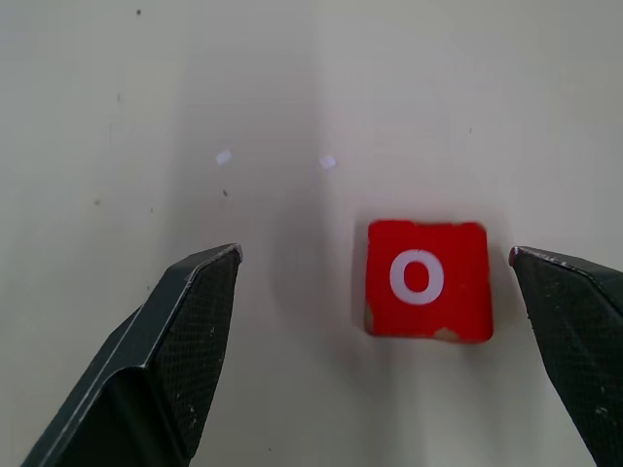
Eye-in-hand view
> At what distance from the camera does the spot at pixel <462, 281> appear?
The depth is 10.0 cm.
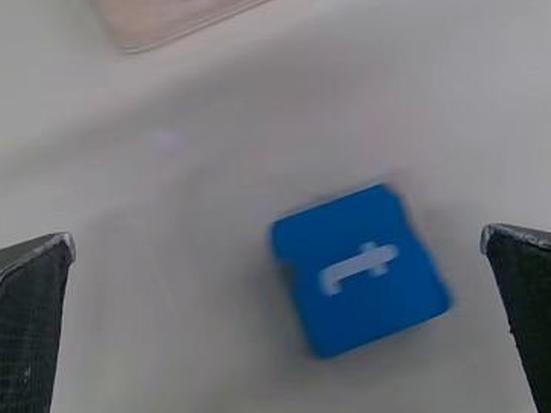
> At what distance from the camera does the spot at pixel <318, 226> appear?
The depth is 12.6 cm.
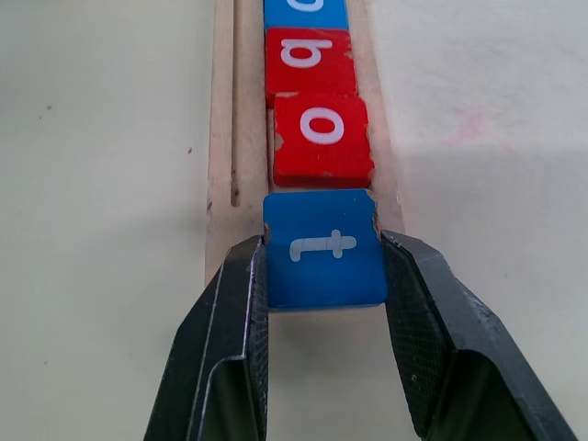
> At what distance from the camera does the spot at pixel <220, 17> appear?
The depth is 13.8 cm.
